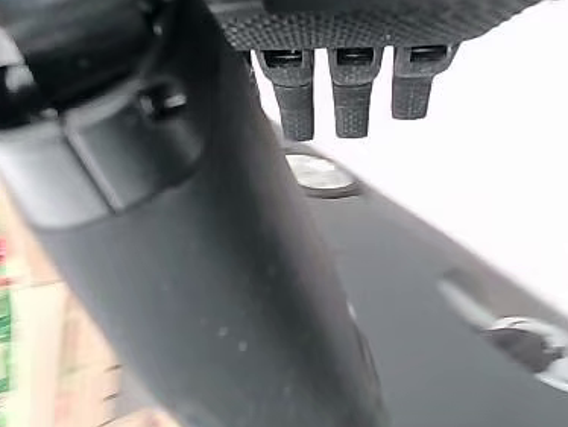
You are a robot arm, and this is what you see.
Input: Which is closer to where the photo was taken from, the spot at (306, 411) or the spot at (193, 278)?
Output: The spot at (193, 278), I think.
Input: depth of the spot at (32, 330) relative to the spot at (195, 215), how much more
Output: It's 0.580 m deeper.
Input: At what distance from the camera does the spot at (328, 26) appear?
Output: The spot at (328, 26) sits about 0.072 m away.
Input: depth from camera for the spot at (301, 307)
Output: Looks like 0.080 m.
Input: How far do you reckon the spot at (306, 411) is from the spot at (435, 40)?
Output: Somewhere around 0.073 m.
